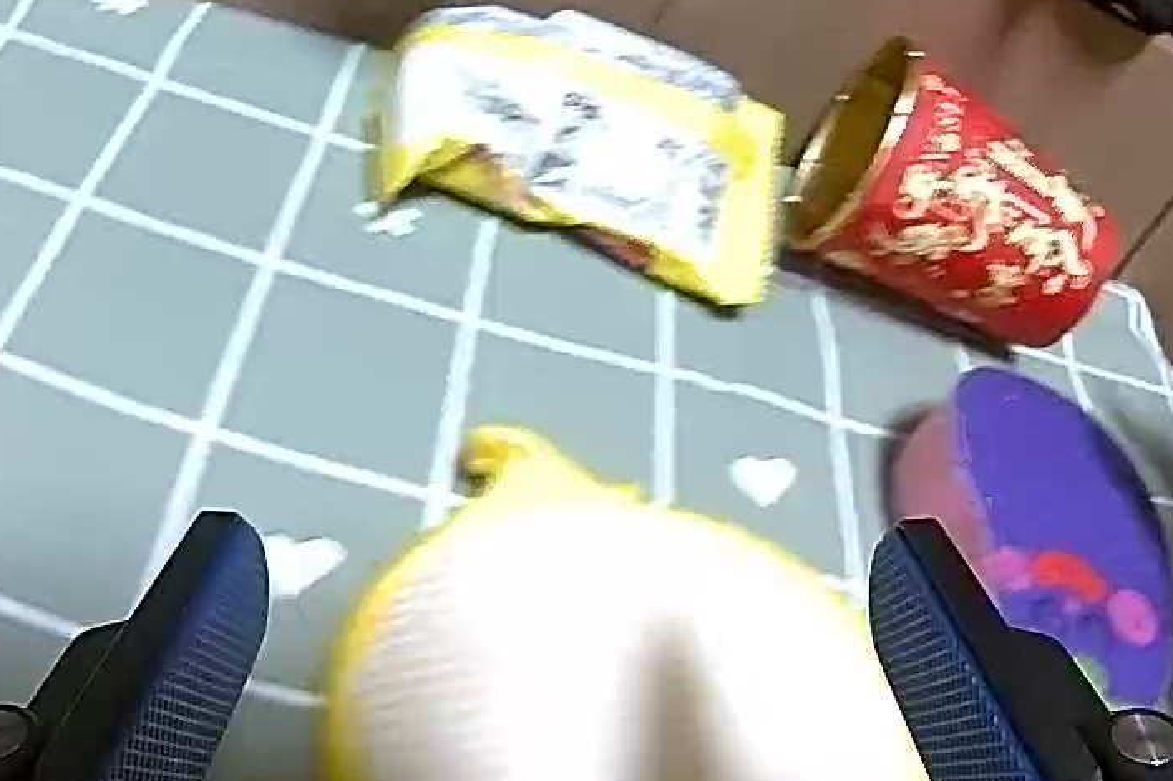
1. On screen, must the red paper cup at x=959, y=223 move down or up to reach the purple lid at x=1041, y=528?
down
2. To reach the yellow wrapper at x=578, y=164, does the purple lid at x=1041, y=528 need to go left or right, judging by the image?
left
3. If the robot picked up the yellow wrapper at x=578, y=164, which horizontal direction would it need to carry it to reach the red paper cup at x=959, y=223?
right
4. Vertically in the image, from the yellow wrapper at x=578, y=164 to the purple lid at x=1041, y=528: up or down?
down
